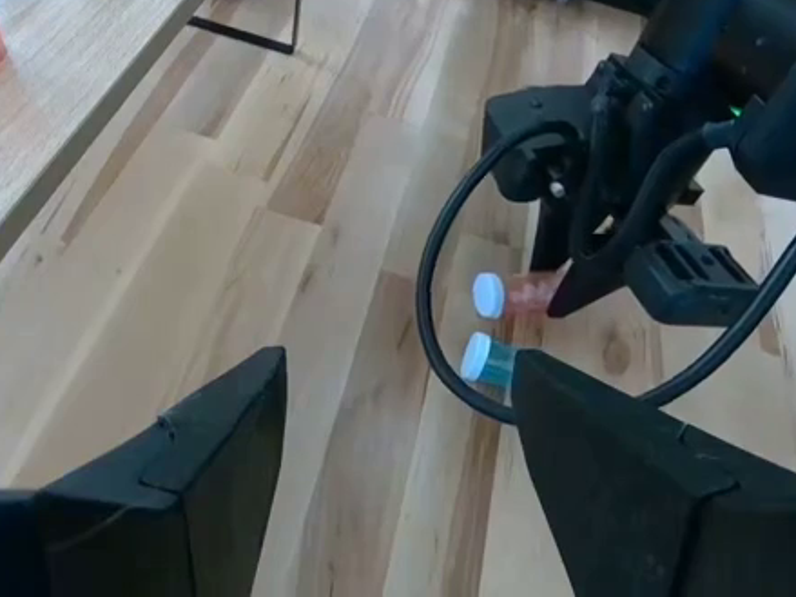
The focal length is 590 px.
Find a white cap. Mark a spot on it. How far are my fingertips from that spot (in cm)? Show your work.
Where the fingertips would meet: pixel (412, 378), depth ≈ 11.0 cm
White cap: pixel (488, 282), depth ≈ 34.6 cm
Forward = object depth - fingertip depth = 34.6 - 11.0 = 23.6 cm
Right of the fingertips ≈ 6.7 cm
Down from the fingertips ≈ -1.5 cm
Total distance = √(forward² + right² + down²) = √(23.6² + 6.7² + (-1.5)²) = 24.6 cm
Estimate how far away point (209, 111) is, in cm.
41.6
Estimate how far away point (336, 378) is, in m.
0.321
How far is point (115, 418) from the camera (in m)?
0.290
